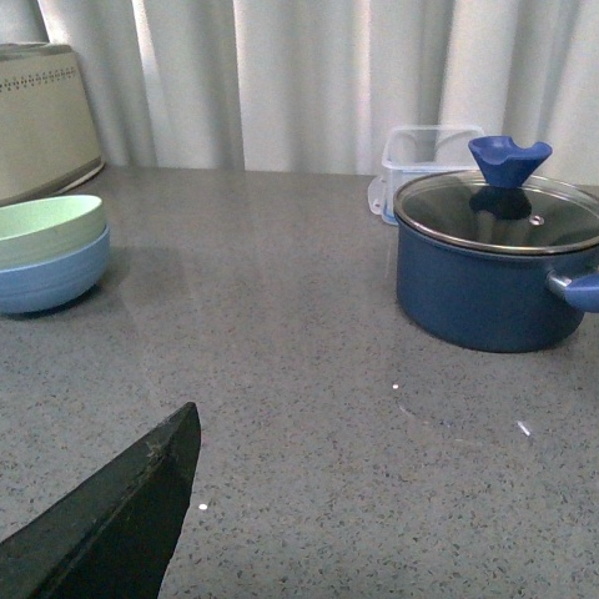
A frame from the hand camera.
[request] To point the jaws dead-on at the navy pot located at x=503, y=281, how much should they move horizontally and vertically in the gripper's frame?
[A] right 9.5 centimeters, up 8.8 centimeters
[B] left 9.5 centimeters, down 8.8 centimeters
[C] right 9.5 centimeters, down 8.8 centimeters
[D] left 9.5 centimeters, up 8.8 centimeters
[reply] [C]
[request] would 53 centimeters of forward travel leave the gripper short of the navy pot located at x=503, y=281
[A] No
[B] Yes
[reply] [A]
